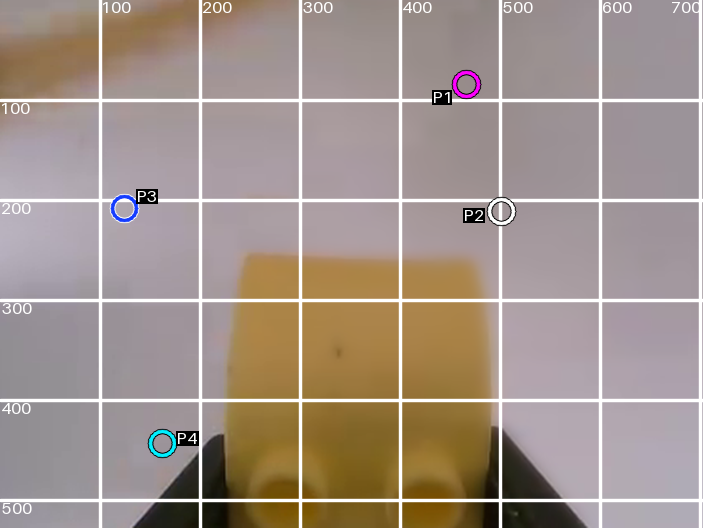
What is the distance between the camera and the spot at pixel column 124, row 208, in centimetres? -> 20.9 centimeters
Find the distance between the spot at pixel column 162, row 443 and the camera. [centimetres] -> 23.4 centimeters
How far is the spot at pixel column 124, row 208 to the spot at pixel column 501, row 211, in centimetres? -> 11.8 centimeters
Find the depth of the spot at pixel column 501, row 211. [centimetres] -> 19.1 centimeters
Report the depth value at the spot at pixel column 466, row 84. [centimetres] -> 18.2 centimeters
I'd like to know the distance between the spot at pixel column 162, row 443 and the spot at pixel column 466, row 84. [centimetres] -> 16.0 centimeters
